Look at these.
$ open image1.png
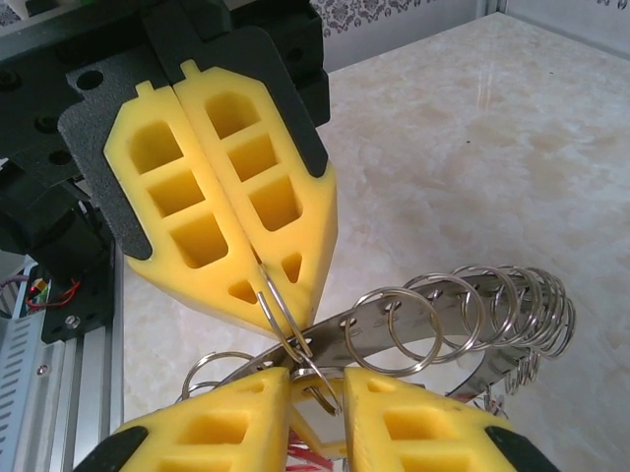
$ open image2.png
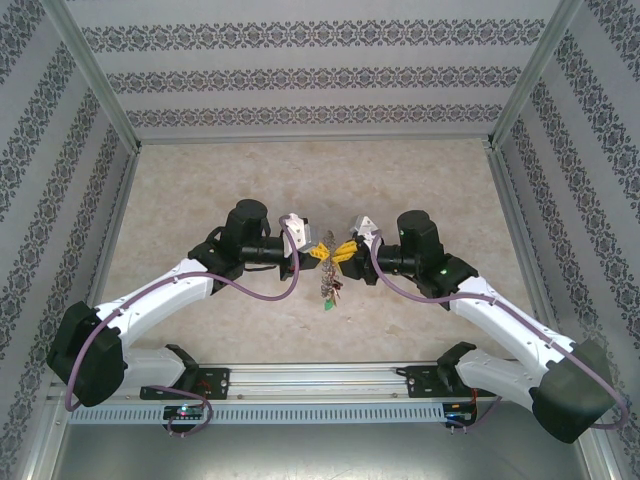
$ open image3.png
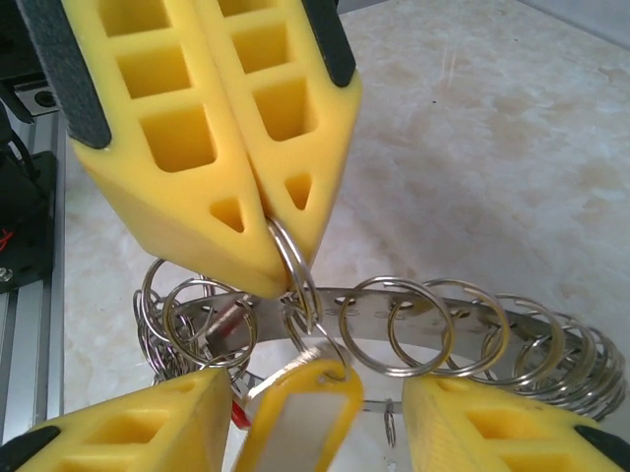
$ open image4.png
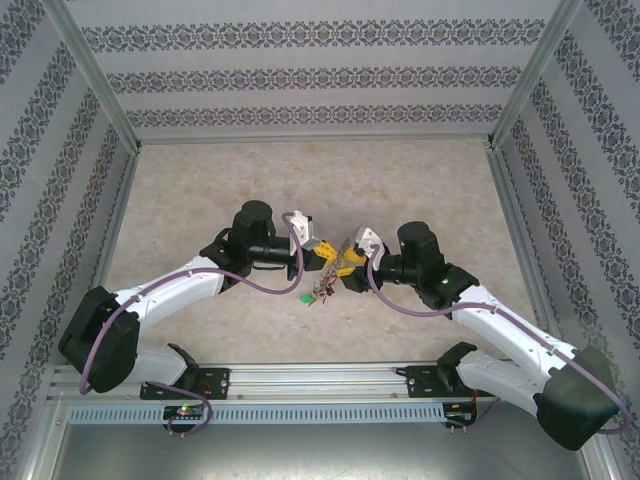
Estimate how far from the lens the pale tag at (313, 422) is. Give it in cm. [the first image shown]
about 11.4 cm
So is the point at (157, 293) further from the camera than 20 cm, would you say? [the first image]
yep
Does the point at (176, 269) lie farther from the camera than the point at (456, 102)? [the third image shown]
nope
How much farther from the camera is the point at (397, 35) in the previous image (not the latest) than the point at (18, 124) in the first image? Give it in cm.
48.1 cm
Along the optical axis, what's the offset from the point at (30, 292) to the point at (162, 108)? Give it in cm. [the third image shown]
about -28.4 cm
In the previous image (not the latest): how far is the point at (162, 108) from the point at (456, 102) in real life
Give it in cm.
about 46.3 cm
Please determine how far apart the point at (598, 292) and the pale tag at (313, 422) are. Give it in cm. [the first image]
about 30.4 cm
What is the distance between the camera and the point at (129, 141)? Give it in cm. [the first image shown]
about 8.6 cm
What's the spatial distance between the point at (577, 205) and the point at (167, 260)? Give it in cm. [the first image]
about 41.0 cm
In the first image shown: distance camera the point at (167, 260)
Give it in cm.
about 8.3 cm
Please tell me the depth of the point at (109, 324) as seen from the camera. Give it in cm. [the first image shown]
about 39.1 cm
